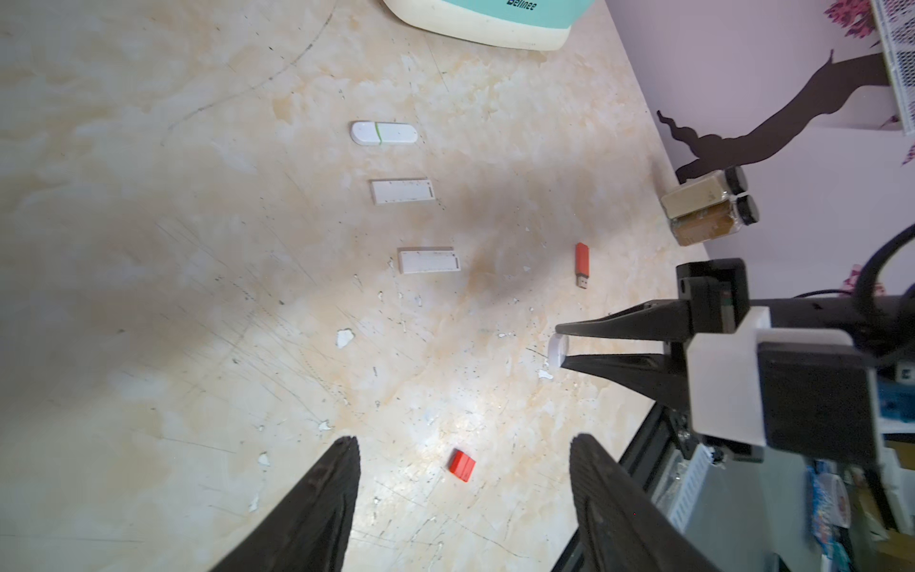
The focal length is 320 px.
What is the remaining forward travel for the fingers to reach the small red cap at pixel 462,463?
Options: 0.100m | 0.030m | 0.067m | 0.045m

0.100m

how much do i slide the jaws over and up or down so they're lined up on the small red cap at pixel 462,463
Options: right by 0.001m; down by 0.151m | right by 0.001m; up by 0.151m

right by 0.001m; down by 0.151m

